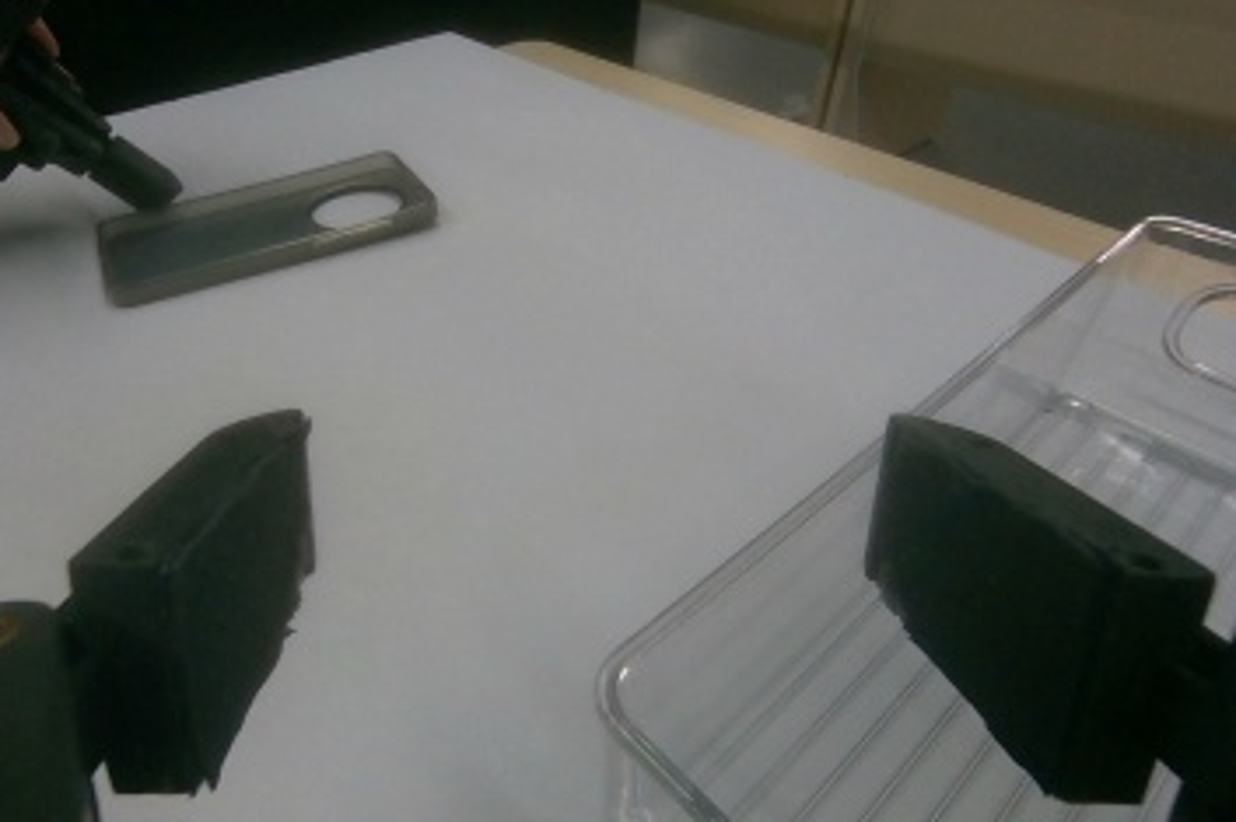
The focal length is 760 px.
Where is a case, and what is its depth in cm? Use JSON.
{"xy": [253, 229], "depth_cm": 39.6}
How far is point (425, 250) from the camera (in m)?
0.38
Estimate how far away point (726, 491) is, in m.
0.26
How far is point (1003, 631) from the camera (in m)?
0.07
